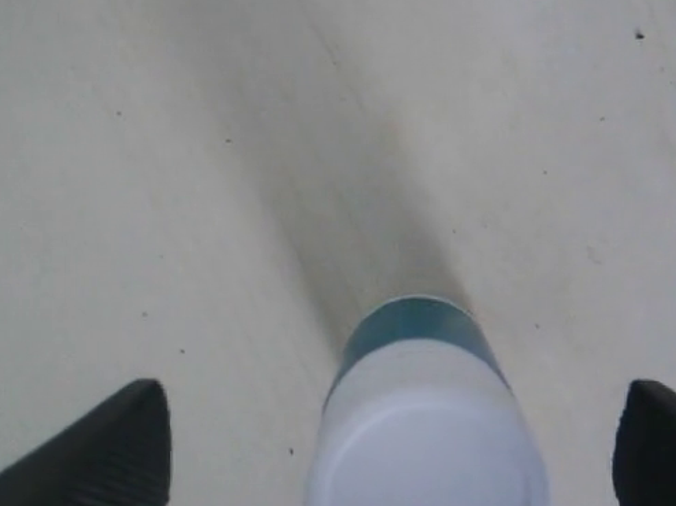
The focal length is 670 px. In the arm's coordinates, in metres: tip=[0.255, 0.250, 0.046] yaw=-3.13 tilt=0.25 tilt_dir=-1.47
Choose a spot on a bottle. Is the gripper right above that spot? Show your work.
Bottle: pixel (431, 486)
Where the gripper would land: (399, 427)
Offset right in the picture ≈ 0.005 m
Offset up in the picture ≈ 0.000 m
Picture right, in the arm's axes = (cos(yaw), sin(yaw)) = (cos(-3.13), sin(-3.13)) = (-1.000, -0.012)
Picture up, in the arm's axes = (-sin(yaw), cos(yaw)) = (0.012, -1.000)
Move = offset right × picture right + offset up × picture up = 0.005 × (-1.000, -0.012) + 0.000 × (0.012, -1.000) = (-0.005, 0.000) m
Goal = tip + move = (0.255, 0.250) + (-0.005, 0.000) = (0.250, 0.250) m
Distance to move = √((-0.005)² + 0.000²) = 0.005 m
Lined up (within 0.02 m)? 0.005 < 0.02, so yes
